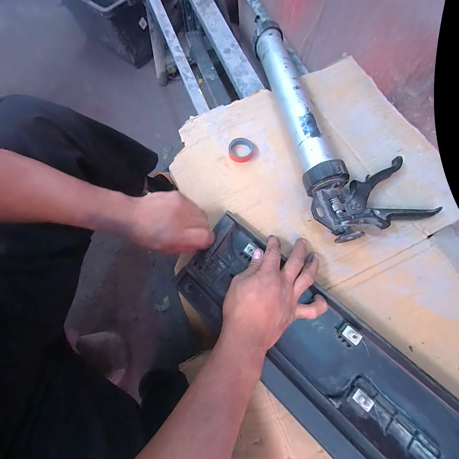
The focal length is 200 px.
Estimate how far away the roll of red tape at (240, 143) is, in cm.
37.3
